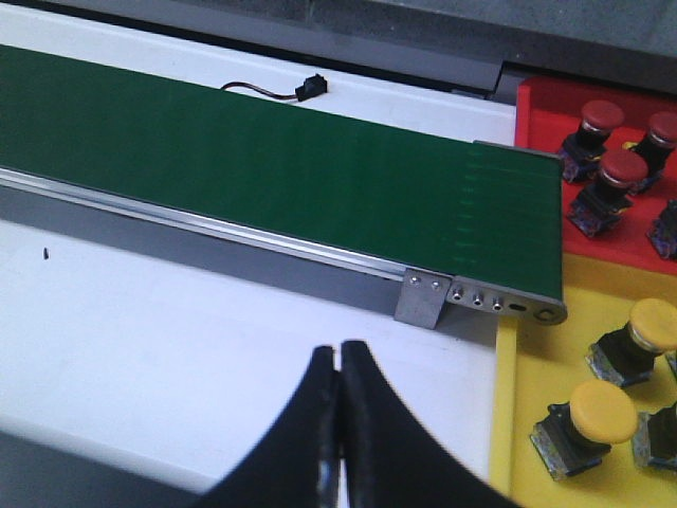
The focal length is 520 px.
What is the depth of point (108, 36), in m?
0.667
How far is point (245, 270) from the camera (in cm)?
44.9
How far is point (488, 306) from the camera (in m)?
0.372
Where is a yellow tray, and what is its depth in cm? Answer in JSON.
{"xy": [542, 364], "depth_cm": 40.1}
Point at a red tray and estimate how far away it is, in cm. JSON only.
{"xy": [551, 103], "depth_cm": 59.6}
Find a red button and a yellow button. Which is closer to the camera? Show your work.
Red button: at (603, 115), depth ≈ 47.8 cm
Yellow button: at (603, 412), depth ≈ 30.0 cm
Depths: 30.0 < 47.8
Closer to the camera: yellow button
